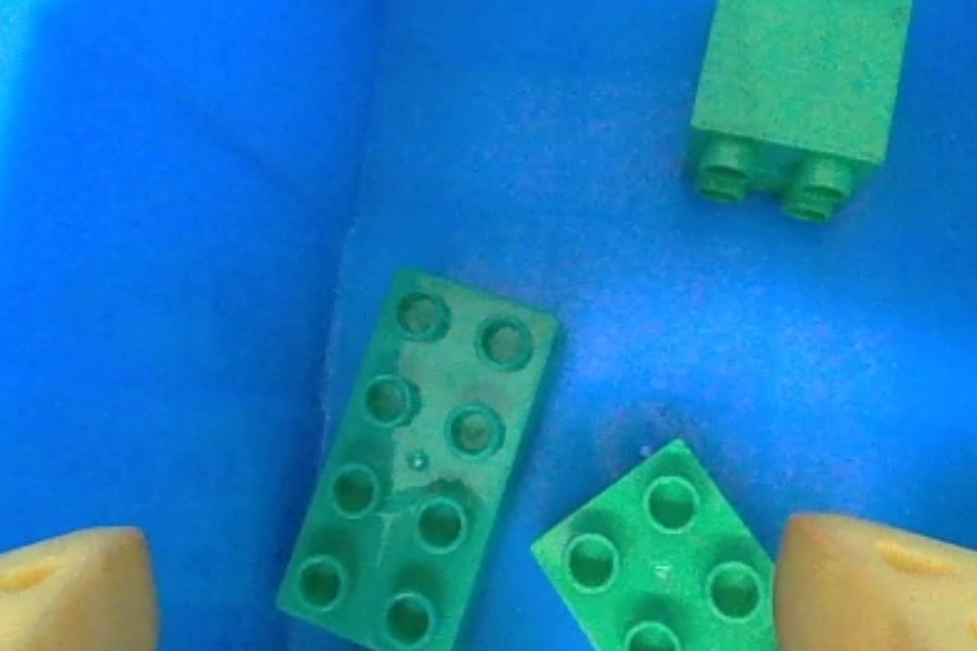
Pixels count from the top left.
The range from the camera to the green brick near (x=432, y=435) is 17.0 centimetres.
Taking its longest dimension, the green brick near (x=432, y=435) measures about 6.2 centimetres.
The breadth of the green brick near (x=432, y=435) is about 3.1 centimetres.
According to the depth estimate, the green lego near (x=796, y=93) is 16.1 centimetres from the camera.
